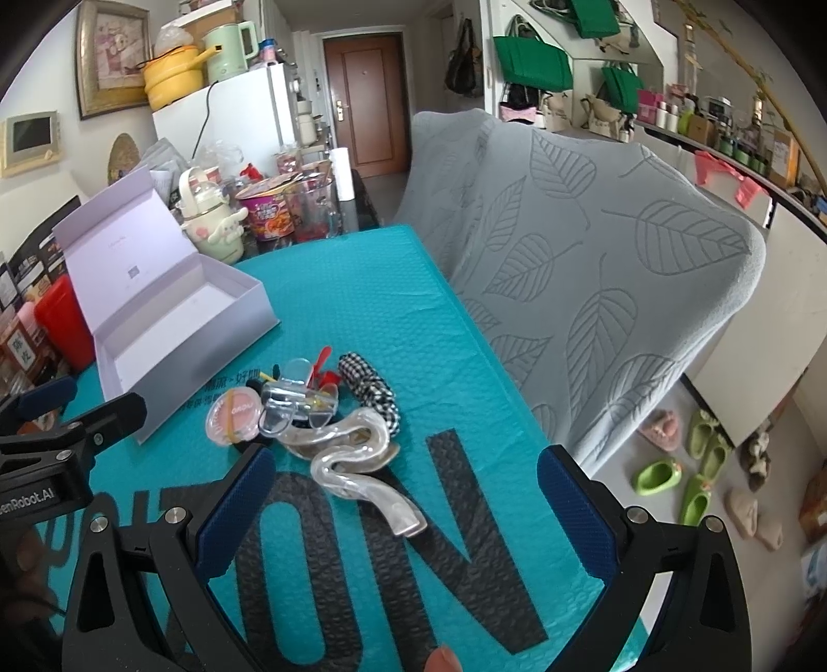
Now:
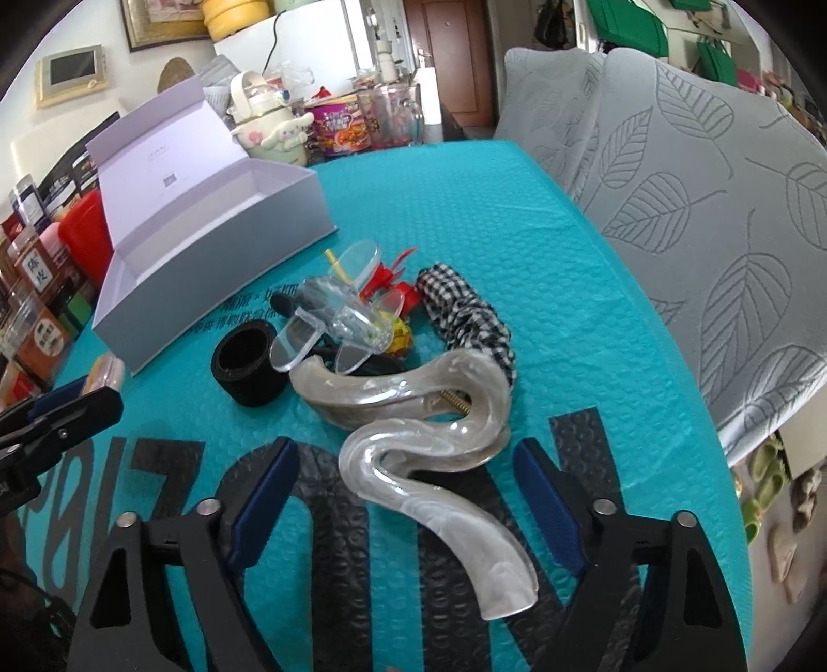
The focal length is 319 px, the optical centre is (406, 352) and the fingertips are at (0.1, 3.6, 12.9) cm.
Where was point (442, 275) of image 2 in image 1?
[353, 360]
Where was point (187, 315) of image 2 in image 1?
[180, 396]
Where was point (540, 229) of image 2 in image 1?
[422, 310]
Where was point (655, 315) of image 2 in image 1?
[499, 362]
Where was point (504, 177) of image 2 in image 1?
[399, 265]
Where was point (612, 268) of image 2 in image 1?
[471, 333]
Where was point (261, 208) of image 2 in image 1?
[226, 314]
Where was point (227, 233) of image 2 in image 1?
[202, 336]
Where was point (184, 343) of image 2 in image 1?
[181, 417]
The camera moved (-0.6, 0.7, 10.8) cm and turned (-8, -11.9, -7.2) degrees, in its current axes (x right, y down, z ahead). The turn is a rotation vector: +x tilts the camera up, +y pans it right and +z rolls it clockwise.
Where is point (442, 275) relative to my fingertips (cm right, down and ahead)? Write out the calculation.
In image 1: (353, 360)
Lens distortion: small
Corrected for the turn = (353, 360) rotated by (8, 11.9, 7.2) degrees = (422, 313)
Shift in y = 313 − 275 = 38 px
Pixels from centre = 313 − 352 = -39 px
Depth = (focal length × move down − pixels from centre × move ahead) ÷ shift = (319 × 0.7 − (-39) × 10.8) ÷ 38 = (223.3 − (-421.2)) ÷ 38 = 644.5 ÷ 38 = 17.0 cm
Right of the camera = (x − centre x) × depth ÷ focal length = (442 − 406) × 17.0 ÷ 319 = 1.9 cm
Down from the camera = (y − centre y) × depth ÷ focal length = (275 − 352) × 17.0 ÷ 319 = -4.1 cm
Offset = (right, down, depth) − fingertips = (1.9, -4.1, 17.0) − (0.1, 3.6, 12.9) = (1.8, -7.7, 4.1) cm
Would closing now pinch that exact spot? no
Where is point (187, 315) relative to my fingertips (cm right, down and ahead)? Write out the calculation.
In image 1: (180, 396)
Lens distortion: too large to triangulate
Depth by eye ≈ 20.5 cm
Right of the camera ≈ -17.0 cm
Down from the camera ≈ -3.0 cm
Offset = (right, down, depth) − fingertips = (-17.0, -3.0, 20.5) − (0.1, 3.6, 12.9) = (-17.1, -6.6, 7.6) cm
Would closing now pinch that exact spot? no
